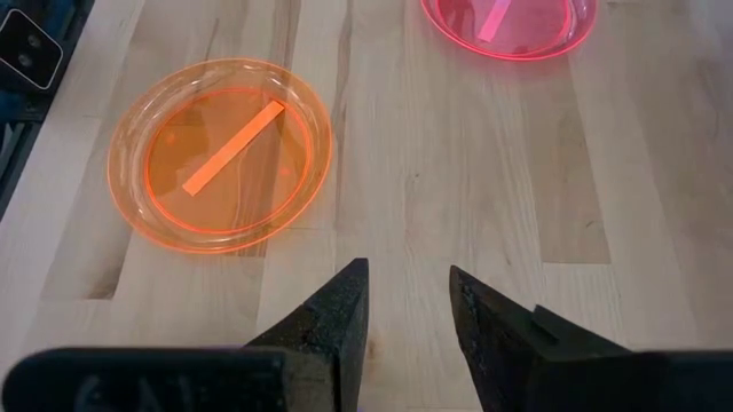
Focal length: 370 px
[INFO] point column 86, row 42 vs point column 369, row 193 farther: Point column 86, row 42
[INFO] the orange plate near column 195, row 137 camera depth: 27.8 centimeters
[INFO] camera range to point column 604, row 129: 28.8 centimeters
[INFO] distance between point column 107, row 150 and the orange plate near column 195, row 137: 6.5 centimeters
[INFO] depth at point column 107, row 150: 27.4 centimeters
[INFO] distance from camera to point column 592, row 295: 24.0 centimeters
